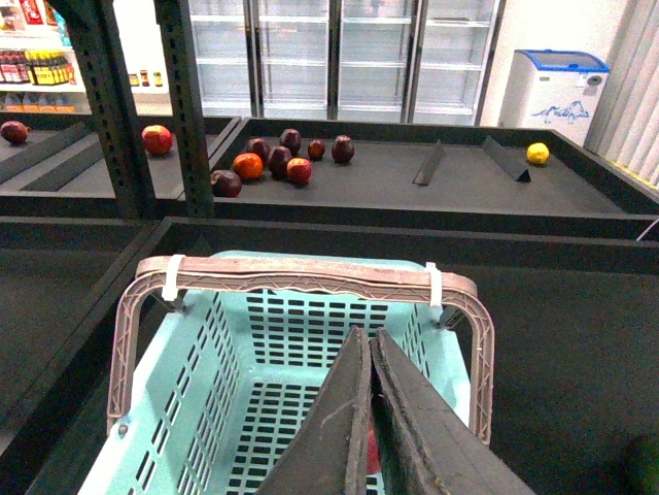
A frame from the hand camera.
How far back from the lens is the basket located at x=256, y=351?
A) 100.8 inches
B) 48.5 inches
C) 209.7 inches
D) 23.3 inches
D) 23.3 inches

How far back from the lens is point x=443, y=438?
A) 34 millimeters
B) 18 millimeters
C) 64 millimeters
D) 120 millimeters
C) 64 millimeters

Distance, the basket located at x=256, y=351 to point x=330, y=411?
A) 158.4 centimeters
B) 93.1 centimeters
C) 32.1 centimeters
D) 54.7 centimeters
D) 54.7 centimeters

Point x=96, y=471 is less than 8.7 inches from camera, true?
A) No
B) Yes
A) No

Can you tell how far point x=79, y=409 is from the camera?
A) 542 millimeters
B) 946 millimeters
A) 542 millimeters

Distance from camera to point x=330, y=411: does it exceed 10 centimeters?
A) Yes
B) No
B) No

